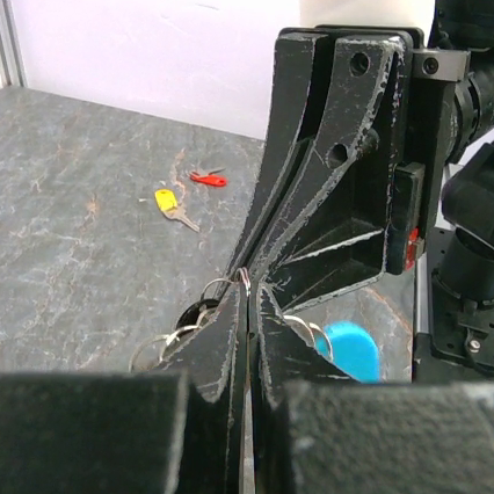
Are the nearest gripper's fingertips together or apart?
The fingertips are together.
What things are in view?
Black grippers, a yellow-headed key, a small red item, metal rings, a round blue item, a grey surface
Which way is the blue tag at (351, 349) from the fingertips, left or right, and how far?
Right 4.0 centimeters
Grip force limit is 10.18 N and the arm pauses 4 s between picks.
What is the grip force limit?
The grip force limit is 10.18 N.
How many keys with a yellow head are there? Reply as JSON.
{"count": 1}
